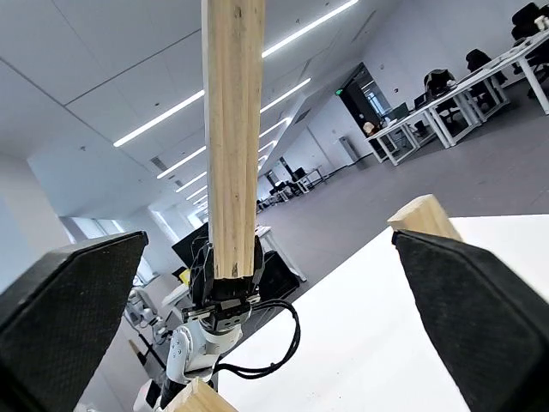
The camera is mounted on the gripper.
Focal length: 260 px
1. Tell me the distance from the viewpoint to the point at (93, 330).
2.6in.
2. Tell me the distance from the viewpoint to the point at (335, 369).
17.5in.
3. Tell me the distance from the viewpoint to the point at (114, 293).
3.0in.
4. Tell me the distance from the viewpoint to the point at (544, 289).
13.2in.
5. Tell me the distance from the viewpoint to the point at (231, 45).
6.6in.
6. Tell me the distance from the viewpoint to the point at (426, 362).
13.9in.
